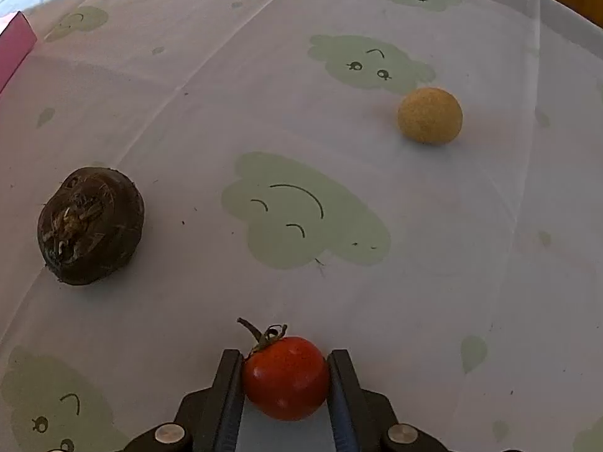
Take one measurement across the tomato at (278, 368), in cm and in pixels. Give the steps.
Actual size ≈ 2.5 cm
Opposite edges: (242, 371), (327, 366)
Size in pixels = √((327 - 242)² + (371 - 366)²) = 85 px
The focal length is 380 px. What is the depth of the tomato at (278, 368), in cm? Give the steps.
Depth = focal length · actual size / size in pixels = 380 · 2.5 / 85 = 11.2 cm
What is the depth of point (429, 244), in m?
0.137
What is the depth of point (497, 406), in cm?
11.3
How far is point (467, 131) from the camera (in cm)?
15.5
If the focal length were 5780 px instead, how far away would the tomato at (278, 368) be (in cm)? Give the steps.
Depth = focal length · actual size / size in pixels = 5780 · 2.5 / 85 = 170.0 cm
